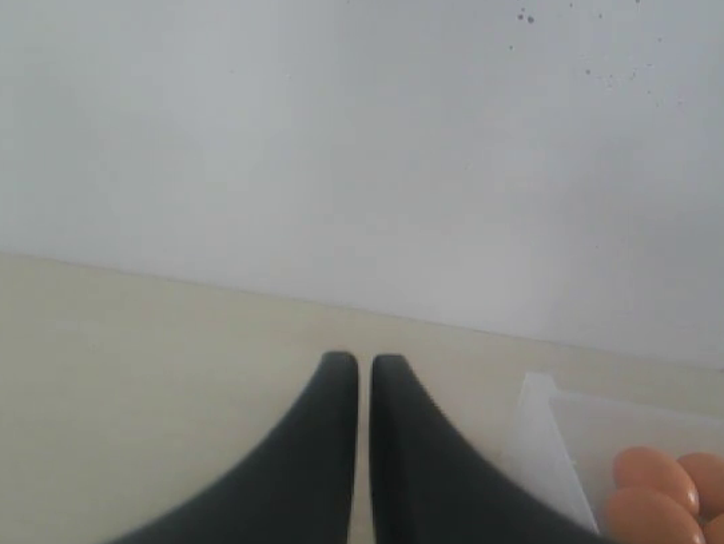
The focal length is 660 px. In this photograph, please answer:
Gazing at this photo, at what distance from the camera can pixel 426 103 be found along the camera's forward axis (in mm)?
615

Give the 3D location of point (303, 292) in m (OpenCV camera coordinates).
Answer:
(-0.063, 0.022, 0.717)

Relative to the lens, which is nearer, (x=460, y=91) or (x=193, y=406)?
(x=193, y=406)

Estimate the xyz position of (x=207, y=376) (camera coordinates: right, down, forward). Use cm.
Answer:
(-12.8, 8.6, 55.4)

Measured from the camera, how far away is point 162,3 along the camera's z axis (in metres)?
0.61

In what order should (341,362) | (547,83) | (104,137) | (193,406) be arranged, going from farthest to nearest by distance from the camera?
(104,137), (547,83), (193,406), (341,362)

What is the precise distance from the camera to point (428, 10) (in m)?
0.58

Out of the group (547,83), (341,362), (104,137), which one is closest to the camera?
(341,362)

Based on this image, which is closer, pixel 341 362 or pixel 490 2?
pixel 341 362

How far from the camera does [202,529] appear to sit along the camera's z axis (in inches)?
2.45

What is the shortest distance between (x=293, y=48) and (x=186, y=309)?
0.900 ft

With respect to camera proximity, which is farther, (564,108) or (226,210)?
(226,210)

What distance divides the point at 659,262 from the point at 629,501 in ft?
1.10

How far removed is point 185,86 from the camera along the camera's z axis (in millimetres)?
642

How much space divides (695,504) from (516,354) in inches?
11.09

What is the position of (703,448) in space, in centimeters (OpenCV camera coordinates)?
(23.0, 11.8, 44.7)

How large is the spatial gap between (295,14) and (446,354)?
352mm

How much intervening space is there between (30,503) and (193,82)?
1.304 ft

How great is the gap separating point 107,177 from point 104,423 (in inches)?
12.15

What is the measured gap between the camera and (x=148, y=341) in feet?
1.96

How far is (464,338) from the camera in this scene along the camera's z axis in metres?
0.69

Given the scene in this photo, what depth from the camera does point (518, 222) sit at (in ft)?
2.15

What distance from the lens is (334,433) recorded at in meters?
0.09
